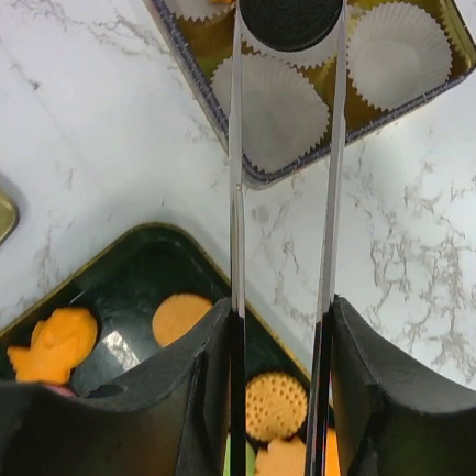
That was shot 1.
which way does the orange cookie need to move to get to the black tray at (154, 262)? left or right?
left
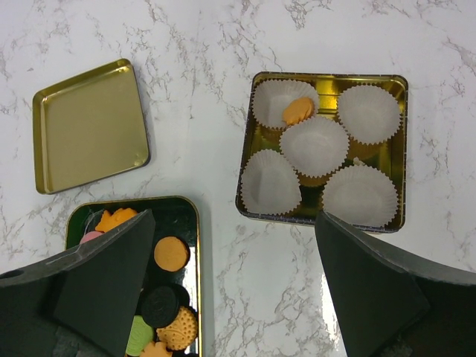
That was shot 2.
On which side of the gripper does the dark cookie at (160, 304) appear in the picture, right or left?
left
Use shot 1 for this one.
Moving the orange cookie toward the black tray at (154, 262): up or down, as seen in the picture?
up
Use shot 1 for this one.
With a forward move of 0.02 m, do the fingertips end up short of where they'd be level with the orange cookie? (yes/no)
yes
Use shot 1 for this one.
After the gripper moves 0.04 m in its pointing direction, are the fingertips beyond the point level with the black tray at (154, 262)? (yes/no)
no
